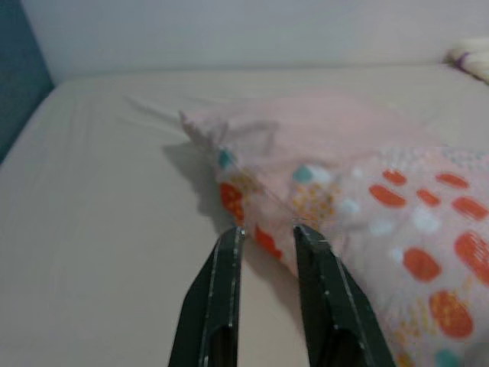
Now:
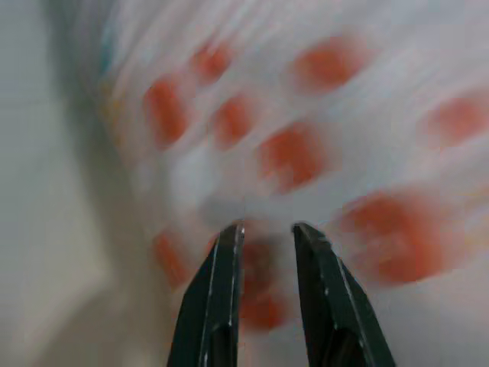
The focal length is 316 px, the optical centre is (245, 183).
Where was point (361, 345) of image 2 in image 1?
on the gripper
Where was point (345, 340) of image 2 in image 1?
on the gripper
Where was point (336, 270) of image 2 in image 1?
on the gripper
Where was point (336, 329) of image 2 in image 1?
on the gripper
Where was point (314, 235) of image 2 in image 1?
on the gripper
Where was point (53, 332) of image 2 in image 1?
out of view
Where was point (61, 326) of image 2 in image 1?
out of view
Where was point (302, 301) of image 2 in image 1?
on the gripper
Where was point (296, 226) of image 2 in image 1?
on the gripper
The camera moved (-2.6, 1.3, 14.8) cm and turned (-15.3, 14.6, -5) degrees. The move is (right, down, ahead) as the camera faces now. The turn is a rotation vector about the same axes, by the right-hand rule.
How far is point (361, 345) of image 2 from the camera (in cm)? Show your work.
Match in image 1: it moves with the camera, so can't triangulate
Estimated depth ≈ 6.6 cm
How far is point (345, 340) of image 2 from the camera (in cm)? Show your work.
Match in image 1: it moves with the camera, so can't triangulate
Estimated depth ≈ 7.0 cm
